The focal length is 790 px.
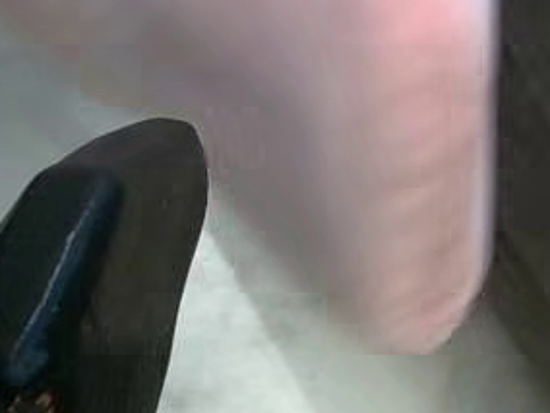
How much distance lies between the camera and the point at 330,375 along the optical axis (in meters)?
0.734

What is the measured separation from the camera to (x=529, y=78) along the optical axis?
0.425 metres

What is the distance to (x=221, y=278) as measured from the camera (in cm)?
71.8

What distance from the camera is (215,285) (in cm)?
71.5

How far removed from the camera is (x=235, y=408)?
0.705m

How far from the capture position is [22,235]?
0.231 feet

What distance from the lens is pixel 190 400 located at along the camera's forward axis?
2.283 ft

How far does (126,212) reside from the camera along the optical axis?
0.074 meters

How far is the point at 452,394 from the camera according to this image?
776mm

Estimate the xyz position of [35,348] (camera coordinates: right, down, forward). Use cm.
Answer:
(-1.8, 1.0, 6.1)
